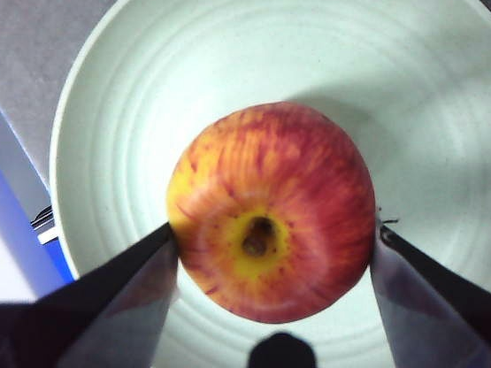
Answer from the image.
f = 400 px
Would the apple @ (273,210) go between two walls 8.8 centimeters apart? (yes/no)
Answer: Yes.
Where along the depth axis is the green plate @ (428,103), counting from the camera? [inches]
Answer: Roughly 6.4 inches from the viewpoint.
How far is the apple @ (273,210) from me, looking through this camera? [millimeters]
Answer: Maybe 109 millimeters.
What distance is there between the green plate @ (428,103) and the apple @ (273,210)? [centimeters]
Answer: That's roughly 9.1 centimeters.
